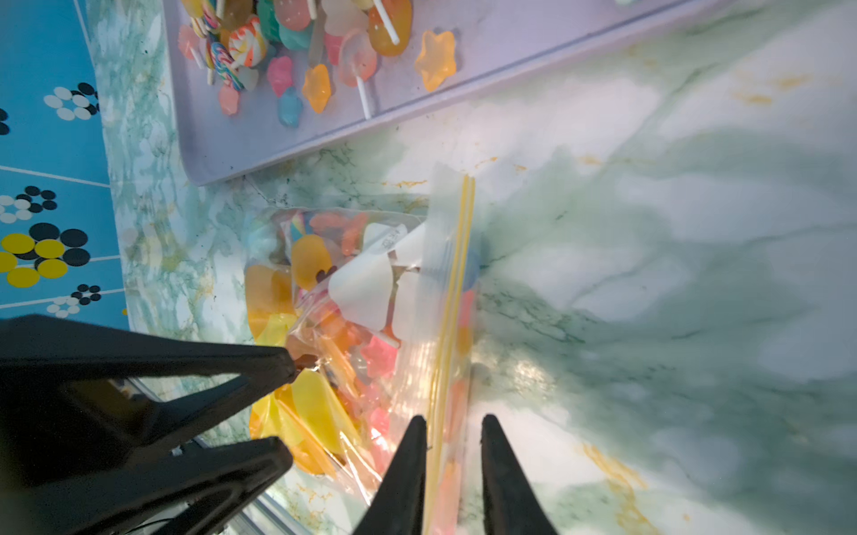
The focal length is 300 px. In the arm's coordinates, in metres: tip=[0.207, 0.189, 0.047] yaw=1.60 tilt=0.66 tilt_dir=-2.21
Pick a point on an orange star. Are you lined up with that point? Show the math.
Orange star: pixel (435, 62)
Where the gripper would land if lowered vertically: (496, 380)
Gap right in the picture: about -0.024 m
Gap up in the picture: about 0.126 m
Picture right, in the arm's axes = (cos(yaw), sin(yaw)) = (cos(1.60), sin(1.60)) = (-0.029, 1.000)
Picture up, in the arm's axes = (-sin(yaw), cos(yaw)) = (-1.000, -0.029)
Move = gap right * picture right + gap up * picture up = -0.024 * (-0.029, 1.000) + 0.126 * (-1.000, -0.029) = (-0.125, -0.028) m
New position = tip + move = (0.207, 0.189) + (-0.125, -0.028) = (0.082, 0.161) m
Length of the move = sqrt((-0.125)^2 + (-0.028)^2) = 0.128 m
Lined up (within 0.02 m)? 0.128 >= 0.02, so no
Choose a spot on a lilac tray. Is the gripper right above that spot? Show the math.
Lilac tray: pixel (516, 38)
Where the gripper would land if lowered vertically: (496, 380)
Gap right in the picture: about 0.008 m
Gap up in the picture: about 0.127 m
Picture right, in the arm's axes = (cos(yaw), sin(yaw)) = (cos(1.60), sin(1.60)) = (-0.029, 1.000)
Picture up, in the arm's axes = (-sin(yaw), cos(yaw)) = (-1.000, -0.029)
Move = gap right * picture right + gap up * picture up = 0.008 * (-0.029, 1.000) + 0.127 * (-1.000, -0.029) = (-0.127, 0.004) m
New position = tip + move = (0.207, 0.189) + (-0.127, 0.004) = (0.080, 0.193) m
Length of the move = sqrt((-0.127)^2 + 0.004^2) = 0.127 m
Lined up (within 0.02 m)? 0.127 >= 0.02, so no
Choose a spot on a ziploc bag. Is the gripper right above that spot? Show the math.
Ziploc bag: pixel (361, 283)
Where the gripper would land if lowered vertically: (496, 380)
Gap right in the picture: about -0.056 m
Gap up in the picture: about 0.039 m
Picture right, in the arm's axes = (cos(yaw), sin(yaw)) = (cos(1.60), sin(1.60)) = (-0.029, 1.000)
Picture up, in the arm's axes = (-sin(yaw), cos(yaw)) = (-1.000, -0.029)
Move = gap right * picture right + gap up * picture up = -0.056 * (-0.029, 1.000) + 0.039 * (-1.000, -0.029) = (-0.037, -0.057) m
New position = tip + move = (0.207, 0.189) + (-0.037, -0.057) = (0.170, 0.132) m
Length of the move = sqrt((-0.037)^2 + (-0.057)^2) = 0.068 m
Lined up (within 0.02 m)? 0.068 >= 0.02, so no
